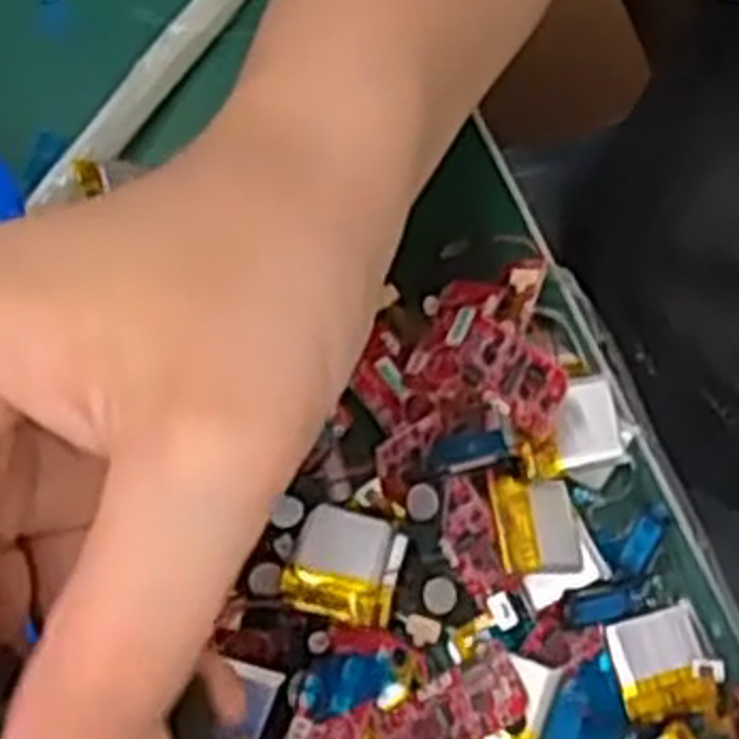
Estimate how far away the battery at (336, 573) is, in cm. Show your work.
Opposite edges: (282, 572), (392, 604)
True size ≈ 2.3 cm
Size in the image = √((392 − 282)² + (604 − 572)²) = 115 px
Focal length ≈ 1300 px
Distance from the camera = focal length × true size ÷ size in the image = 1300 × 2.3 ÷ 115 = 26.0 cm
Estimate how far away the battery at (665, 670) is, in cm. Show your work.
Opposite edges: (654, 610), (689, 715)
True size ≈ 2.2 cm
Size in the image = √((689 − 654)² + (715 − 610)²) = 111 px
Distance from the camera = focal length × true size ÷ size in the image = 1300 × 2.2 ÷ 111 = 25.8 cm
